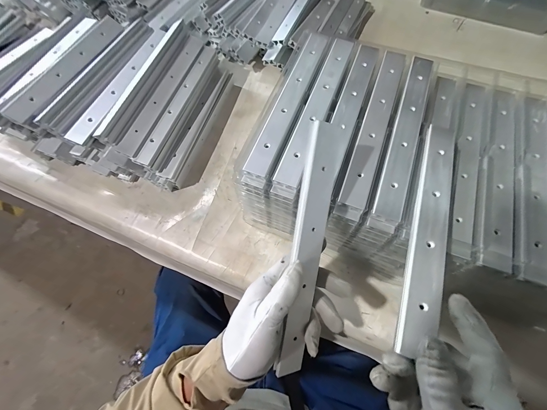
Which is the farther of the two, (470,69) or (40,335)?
(40,335)

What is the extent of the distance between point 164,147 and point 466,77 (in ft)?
1.48

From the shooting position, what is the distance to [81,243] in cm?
102.4

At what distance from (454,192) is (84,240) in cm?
124.2

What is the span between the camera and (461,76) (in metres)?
0.35

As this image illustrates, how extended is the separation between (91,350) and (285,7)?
3.921 ft

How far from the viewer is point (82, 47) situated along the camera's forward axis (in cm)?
41.1

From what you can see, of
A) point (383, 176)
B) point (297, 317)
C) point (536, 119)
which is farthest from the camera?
point (536, 119)

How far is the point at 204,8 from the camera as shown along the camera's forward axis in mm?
505

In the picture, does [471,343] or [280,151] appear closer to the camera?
[471,343]

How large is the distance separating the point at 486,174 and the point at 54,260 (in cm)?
135.3

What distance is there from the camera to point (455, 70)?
0.35 metres

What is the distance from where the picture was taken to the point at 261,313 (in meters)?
0.23

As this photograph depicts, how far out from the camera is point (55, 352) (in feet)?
2.92

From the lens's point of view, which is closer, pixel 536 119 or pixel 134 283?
pixel 536 119

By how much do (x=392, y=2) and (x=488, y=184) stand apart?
0.55m

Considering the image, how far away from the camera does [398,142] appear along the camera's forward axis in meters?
0.31

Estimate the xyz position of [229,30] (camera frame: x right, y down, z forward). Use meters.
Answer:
(-0.088, -0.352, 0.510)

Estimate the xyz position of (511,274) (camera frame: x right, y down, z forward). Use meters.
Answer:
(0.244, 0.072, 0.259)

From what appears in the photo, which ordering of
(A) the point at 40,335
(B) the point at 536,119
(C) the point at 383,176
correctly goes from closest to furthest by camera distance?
(C) the point at 383,176 → (B) the point at 536,119 → (A) the point at 40,335

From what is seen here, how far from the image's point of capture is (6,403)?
799 mm

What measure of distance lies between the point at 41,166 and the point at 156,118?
8.99 inches

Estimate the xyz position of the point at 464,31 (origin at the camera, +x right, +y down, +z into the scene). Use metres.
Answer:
(0.415, -0.376, 0.549)
